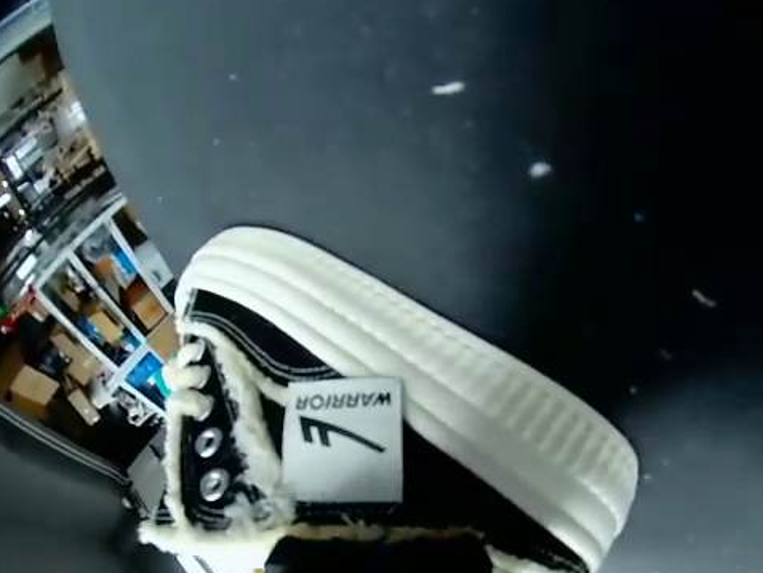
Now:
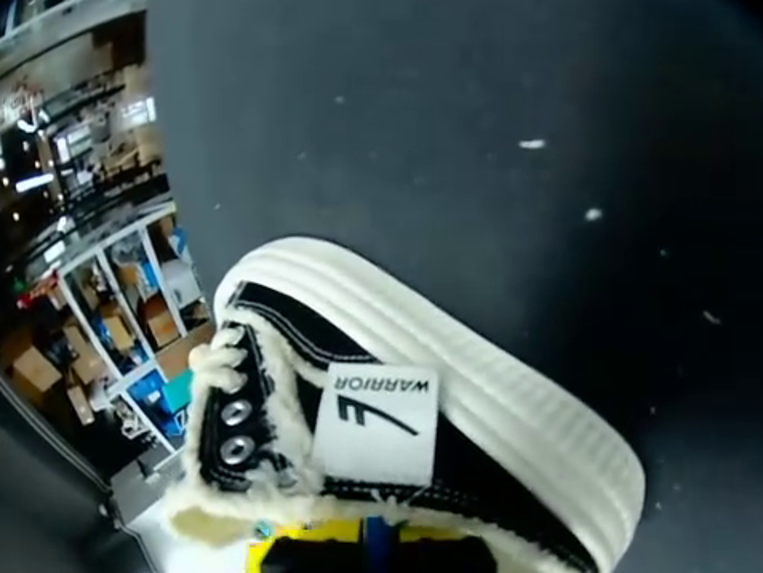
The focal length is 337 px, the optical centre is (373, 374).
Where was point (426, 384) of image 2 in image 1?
[388, 396]
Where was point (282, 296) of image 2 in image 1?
[233, 305]
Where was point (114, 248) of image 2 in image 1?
[84, 247]
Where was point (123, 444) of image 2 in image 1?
[133, 432]
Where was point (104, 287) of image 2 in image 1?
[82, 286]
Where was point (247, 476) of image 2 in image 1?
[225, 512]
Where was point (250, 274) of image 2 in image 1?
[200, 280]
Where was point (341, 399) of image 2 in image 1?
[304, 420]
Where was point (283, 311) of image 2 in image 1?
[237, 321]
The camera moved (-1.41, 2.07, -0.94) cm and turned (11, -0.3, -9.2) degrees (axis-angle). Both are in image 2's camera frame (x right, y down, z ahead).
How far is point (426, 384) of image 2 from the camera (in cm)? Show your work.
In image 1: (388, 396)
Lens distortion: small
Without the rotation = (388, 396) rotated by (-11, 0.3, 9.2) degrees = (381, 465)
Disparity in y = 465 - 384 = 81 px
Pixels from centre = 465 - 374 = 91 px
Depth = (focal length * move down - pixels from centre * move ahead) / disparity = (337 * 2.07 - 91 * (-0.94)) / 81 = (697.59 - (-85.54)) / 81 = 783.13 / 81 = 9.7 cm
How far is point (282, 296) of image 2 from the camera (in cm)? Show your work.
In image 1: (233, 305)
Lens distortion: too large to triangulate
Depth by eye ≈ 14.4 cm
